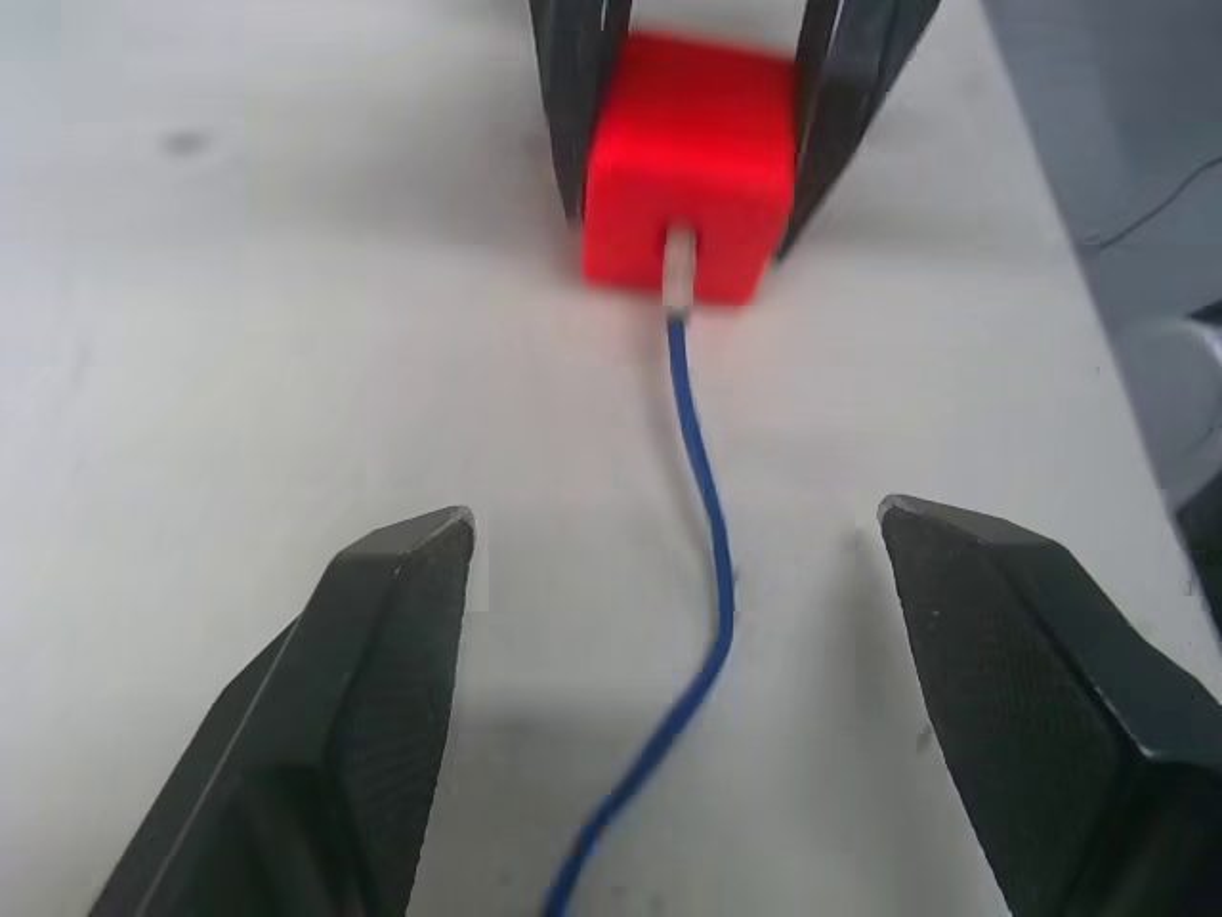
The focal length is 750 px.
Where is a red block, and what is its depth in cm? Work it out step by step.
Position in the image: (694, 151)
Edge pixels: (592, 151), (793, 188)
Span in pixels = sqrt((793 - 592)**2 + (188 - 151)**2) = 204 px
Physical span ~ 2.9 cm
Depth = focal length * physical span / span in pixels = 750 * 2.9 / 204 = 10.7 cm
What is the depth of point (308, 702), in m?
0.061
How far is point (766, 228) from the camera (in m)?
0.109
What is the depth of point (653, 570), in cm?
10.6
